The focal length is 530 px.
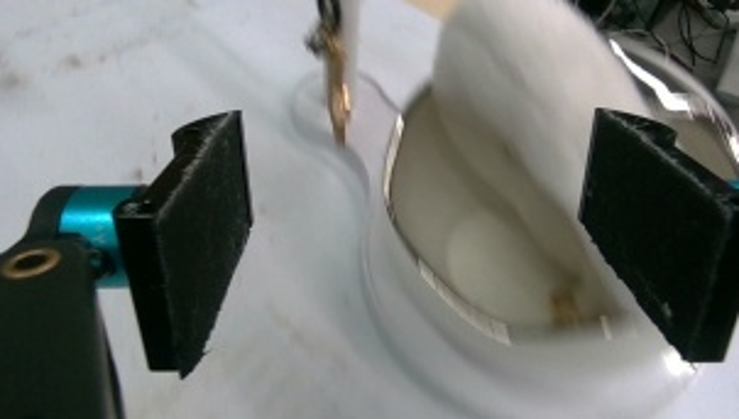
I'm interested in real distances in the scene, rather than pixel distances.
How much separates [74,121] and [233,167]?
0.271m

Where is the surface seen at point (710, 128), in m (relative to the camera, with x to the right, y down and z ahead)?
(0.116, -0.027, 0.178)

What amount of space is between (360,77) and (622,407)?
0.230 metres

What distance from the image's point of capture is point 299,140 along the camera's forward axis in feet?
1.041

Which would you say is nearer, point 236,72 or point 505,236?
point 505,236

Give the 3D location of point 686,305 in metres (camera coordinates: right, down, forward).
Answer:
(0.048, 0.015, 0.081)

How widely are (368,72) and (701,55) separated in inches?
62.45

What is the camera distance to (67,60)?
35.3 cm

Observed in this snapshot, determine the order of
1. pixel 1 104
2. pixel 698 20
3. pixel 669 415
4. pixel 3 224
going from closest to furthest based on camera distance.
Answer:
pixel 669 415 < pixel 3 224 < pixel 1 104 < pixel 698 20

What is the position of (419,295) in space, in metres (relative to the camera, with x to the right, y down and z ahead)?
(0.019, 0.032, 0.204)

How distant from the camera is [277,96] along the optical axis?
341 mm

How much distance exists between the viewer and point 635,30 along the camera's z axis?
1.561 m

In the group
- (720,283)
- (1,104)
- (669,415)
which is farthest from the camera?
(1,104)

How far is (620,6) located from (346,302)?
5.350 feet

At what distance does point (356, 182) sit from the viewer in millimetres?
300

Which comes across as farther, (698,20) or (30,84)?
(698,20)

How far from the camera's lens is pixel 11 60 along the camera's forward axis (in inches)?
13.80

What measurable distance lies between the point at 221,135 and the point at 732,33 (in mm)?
2000

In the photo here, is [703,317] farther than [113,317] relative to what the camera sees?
No

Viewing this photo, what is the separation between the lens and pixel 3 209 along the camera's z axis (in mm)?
277

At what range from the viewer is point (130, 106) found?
1.079 feet

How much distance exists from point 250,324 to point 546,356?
12.8 cm

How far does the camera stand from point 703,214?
76mm
